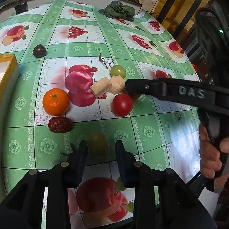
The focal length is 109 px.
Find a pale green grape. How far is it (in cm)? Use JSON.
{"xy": [97, 142], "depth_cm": 11.7}
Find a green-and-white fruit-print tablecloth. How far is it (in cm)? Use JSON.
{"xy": [148, 130], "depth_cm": 16.3}
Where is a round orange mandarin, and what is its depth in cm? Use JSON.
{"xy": [55, 101], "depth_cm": 11.9}
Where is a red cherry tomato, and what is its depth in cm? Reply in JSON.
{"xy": [122, 104], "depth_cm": 14.2}
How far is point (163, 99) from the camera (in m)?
0.079
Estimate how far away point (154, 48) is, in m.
0.298
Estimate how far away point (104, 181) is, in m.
0.121
